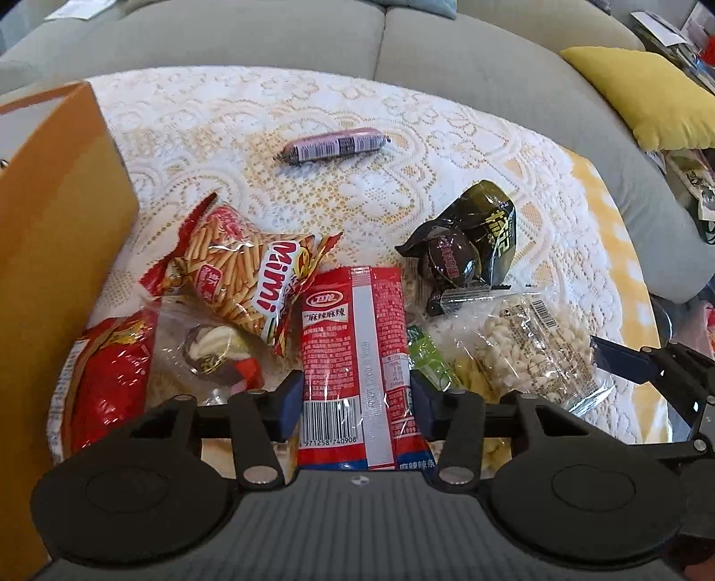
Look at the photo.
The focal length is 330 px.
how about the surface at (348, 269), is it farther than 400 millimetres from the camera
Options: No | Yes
No
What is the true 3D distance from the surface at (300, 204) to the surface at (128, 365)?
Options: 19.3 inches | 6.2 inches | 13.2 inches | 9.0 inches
6.2 inches
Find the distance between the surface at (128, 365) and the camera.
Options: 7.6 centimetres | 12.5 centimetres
12.5 centimetres
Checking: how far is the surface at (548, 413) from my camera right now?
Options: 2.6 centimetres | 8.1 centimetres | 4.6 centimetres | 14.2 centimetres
8.1 centimetres
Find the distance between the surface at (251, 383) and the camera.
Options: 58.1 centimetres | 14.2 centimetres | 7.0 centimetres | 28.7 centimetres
14.2 centimetres
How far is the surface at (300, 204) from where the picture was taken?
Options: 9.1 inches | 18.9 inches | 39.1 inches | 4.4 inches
9.1 inches
